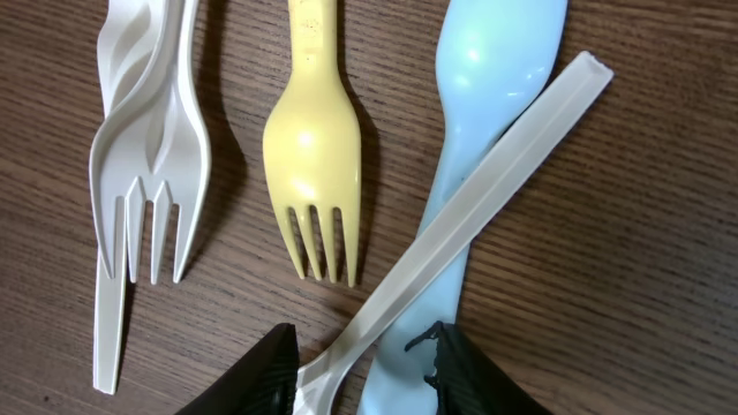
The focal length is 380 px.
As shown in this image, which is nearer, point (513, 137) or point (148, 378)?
point (513, 137)

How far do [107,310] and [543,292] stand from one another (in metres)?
0.141

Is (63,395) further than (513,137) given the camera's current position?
Yes

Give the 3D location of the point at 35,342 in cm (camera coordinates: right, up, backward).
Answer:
(-12.5, -5.0, -13.9)

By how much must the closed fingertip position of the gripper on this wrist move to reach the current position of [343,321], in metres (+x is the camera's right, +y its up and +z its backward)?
(-0.007, 0.000, -0.017)

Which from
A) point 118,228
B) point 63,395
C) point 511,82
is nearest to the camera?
point 511,82

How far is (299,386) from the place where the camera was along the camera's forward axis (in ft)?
0.376

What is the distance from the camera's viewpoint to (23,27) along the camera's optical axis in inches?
4.72

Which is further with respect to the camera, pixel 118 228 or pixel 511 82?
pixel 118 228

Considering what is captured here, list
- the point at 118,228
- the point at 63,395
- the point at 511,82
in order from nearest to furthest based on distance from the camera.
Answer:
the point at 511,82, the point at 118,228, the point at 63,395

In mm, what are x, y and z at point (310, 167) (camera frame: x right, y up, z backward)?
(-15, 10, -95)

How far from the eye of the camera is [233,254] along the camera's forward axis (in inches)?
4.58

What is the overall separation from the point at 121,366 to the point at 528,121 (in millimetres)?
154

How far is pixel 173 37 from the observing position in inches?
4.05

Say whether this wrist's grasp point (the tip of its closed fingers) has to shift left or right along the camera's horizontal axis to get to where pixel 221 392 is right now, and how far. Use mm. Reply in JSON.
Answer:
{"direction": "left", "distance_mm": 23}

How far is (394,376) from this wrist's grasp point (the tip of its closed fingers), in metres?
0.019

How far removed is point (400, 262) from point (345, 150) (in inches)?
1.31

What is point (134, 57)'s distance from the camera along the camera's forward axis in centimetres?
10.5

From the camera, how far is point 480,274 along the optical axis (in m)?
0.102

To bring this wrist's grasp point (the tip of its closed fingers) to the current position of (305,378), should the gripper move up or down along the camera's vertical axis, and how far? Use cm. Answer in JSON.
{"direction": "down", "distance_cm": 1.8}

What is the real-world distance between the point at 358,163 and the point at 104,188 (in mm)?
73

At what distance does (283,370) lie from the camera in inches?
3.17

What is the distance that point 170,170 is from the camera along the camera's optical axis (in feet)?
0.340

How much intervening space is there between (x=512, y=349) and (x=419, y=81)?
7.7 cm

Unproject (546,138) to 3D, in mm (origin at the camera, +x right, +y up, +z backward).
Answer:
(43, 17, -90)

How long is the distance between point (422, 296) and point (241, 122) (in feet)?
0.236

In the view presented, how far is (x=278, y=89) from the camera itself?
0.346ft
